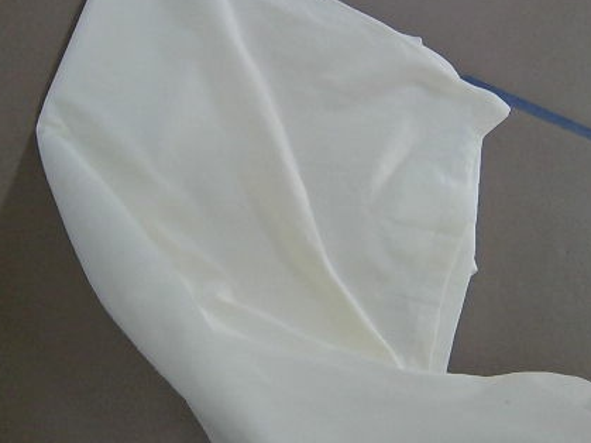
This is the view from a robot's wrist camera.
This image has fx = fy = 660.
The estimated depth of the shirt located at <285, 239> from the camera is 17.1 inches.
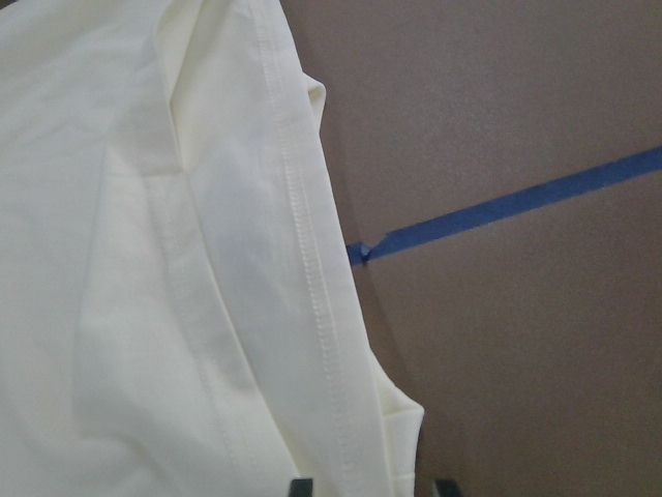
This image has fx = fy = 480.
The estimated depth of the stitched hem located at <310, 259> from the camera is 8.1 inches.
